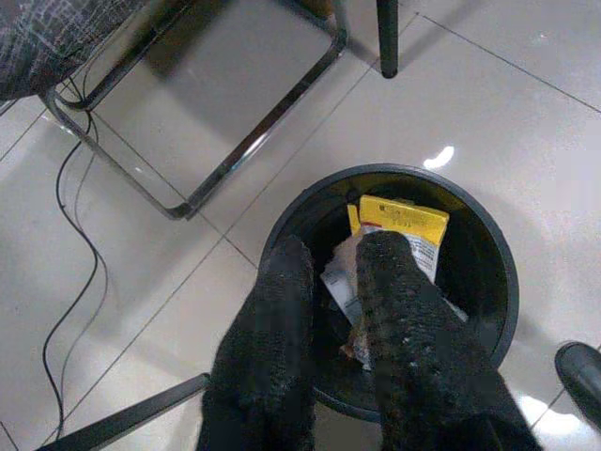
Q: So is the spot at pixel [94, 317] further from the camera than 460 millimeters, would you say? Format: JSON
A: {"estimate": true}
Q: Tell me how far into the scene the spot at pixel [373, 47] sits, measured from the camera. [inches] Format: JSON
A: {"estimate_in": 29.0}
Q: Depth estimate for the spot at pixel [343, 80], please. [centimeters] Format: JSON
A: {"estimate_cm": 73.9}
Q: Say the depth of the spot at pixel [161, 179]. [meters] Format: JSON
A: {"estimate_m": 0.791}
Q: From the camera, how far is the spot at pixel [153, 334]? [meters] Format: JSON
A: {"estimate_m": 0.725}
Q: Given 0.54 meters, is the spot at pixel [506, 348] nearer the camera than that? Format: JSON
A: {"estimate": true}
